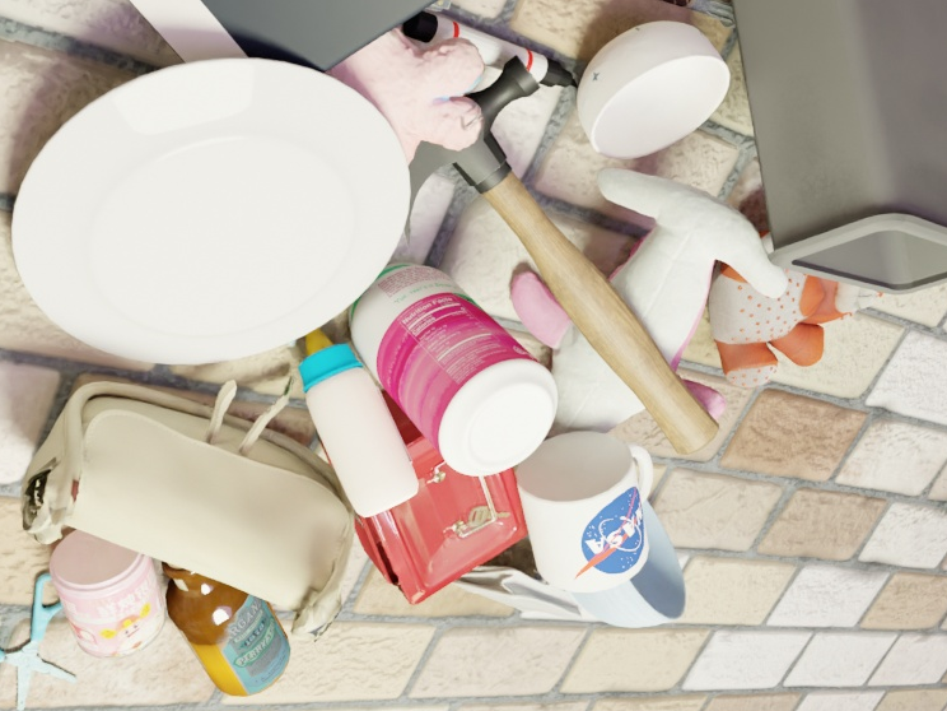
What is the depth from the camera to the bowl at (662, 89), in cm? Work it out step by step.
Edges: (586, 134), (715, 48)
Real size parallel to the image plane ≈ 10.9 cm
Apparent size = √((715 - 586)² + (134 - 48)²) = 155 px
Focal length ≈ 1170 px
Depth = focal length · real size / apparent size = 1170 · 10.9 / 155 = 82.3 cm
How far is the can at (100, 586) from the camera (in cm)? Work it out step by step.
Edges: (99, 538), (99, 656)
Real size parallel to the image plane ≈ 8.4 cm
Apparent size = 656 - 538 = 118 px
Depth = focal length · real size / apparent size = 1170 · 8.4 / 118 = 83.3 cm
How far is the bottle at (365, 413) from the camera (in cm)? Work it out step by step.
Edges: (312, 331), (392, 508)
Real size parallel to the image plane ≈ 13.5 cm
Apparent size = √((392 - 312)² + (508 - 331)²) = 194 px
Depth = focal length · real size / apparent size = 1170 · 13.5 / 194 = 81.4 cm
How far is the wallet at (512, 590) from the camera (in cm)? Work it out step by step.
Edges: (471, 571), (584, 620)
Real size parallel to the image plane ≈ 11.2 cm
Apparent size = √((584 - 471)² + (620 - 571)²) = 123 px
Depth = focal length · real size / apparent size = 1170 · 11.2 / 123 = 106.5 cm
